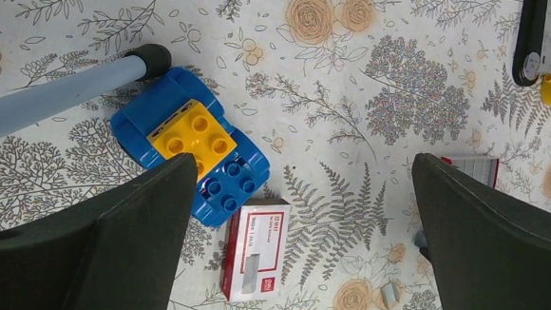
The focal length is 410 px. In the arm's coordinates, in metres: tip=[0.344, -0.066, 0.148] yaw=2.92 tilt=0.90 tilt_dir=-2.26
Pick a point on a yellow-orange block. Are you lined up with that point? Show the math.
Yellow-orange block: pixel (188, 133)
Where the gripper would land, going straight down: (216, 120)
Gap right in the image ≈ -0.024 m
Gap up in the image ≈ -0.001 m
Image right, in the arm's axes = (cos(yaw), sin(yaw)) = (cos(2.92), sin(2.92)) = (-0.976, 0.220)
Image up, in the arm's axes = (-sin(yaw), cos(yaw)) = (-0.220, -0.976)
Move = gap right × image right + gap up × image up = -0.024 × (-0.976, 0.220) + (-0.001) × (-0.220, -0.976) = (0.024, -0.004) m
Target = tip + move = (0.344, -0.066) + (0.024, -0.004) = (0.368, -0.070) m
Length of the move = √(0.024² + (-0.004)²) = 0.024 m
Lined up (within 0.02 m)? 0.024 ≥ 0.02, so no
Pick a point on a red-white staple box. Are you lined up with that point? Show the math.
Red-white staple box: pixel (258, 223)
Where the gripper would land, going straight down: (216, 120)
Gap right in the image ≈ 0.031 m
Gap up in the image ≈ -0.074 m
Image right, in the arm's axes = (cos(yaw), sin(yaw)) = (cos(2.92), sin(2.92)) = (-0.976, 0.220)
Image up, in the arm's axes = (-sin(yaw), cos(yaw)) = (-0.220, -0.976)
Move = gap right × image right + gap up × image up = 0.031 × (-0.976, 0.220) + (-0.074) × (-0.220, -0.976) = (-0.014, 0.079) m
Target = tip + move = (0.344, -0.066) + (-0.014, 0.079) = (0.330, 0.013) m
Length of the move = √((-0.014)² + 0.079²) = 0.080 m
Lined up (within 0.02 m)? 0.080 ≥ 0.02, so no
